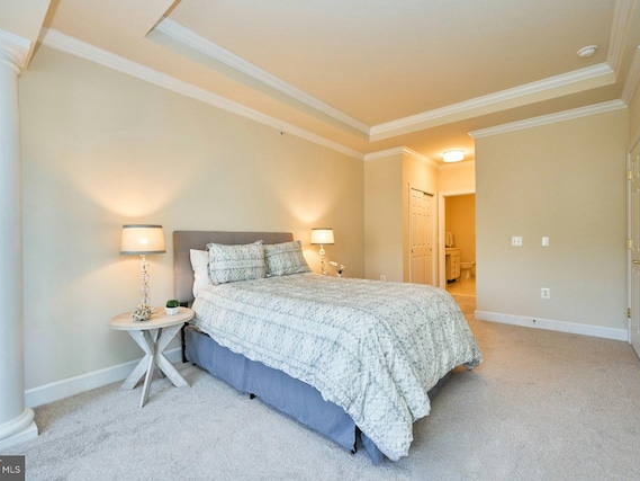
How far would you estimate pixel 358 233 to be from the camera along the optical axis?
553 centimetres

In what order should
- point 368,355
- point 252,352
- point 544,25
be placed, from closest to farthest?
point 368,355 → point 252,352 → point 544,25

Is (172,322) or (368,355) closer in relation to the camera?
(368,355)

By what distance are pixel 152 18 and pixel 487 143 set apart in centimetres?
417

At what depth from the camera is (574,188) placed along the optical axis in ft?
12.9

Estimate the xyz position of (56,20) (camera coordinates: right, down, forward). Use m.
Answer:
(-1.79, -1.49, 2.12)

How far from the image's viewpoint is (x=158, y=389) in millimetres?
2384

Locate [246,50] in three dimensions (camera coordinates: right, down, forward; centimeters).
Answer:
(-64, -166, 279)

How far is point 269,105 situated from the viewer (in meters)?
3.53

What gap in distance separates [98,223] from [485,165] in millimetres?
4606

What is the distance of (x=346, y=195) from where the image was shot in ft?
17.2

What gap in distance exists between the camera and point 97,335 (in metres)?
2.46

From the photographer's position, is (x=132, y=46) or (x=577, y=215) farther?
(x=577, y=215)

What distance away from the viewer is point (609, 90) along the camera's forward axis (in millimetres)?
3359

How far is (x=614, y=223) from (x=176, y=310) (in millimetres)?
4604

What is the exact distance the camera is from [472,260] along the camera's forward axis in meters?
9.09

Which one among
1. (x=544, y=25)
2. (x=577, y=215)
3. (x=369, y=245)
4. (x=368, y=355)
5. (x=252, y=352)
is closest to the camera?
(x=368, y=355)

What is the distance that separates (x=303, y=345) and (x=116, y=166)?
2.10m

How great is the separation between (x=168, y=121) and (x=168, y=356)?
7.08ft

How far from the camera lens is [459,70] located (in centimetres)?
320

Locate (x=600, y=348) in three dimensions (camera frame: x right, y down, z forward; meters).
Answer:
(2.82, 1.09, 3.38)

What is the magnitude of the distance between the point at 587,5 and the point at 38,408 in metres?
4.71

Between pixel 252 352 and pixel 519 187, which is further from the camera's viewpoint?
pixel 519 187
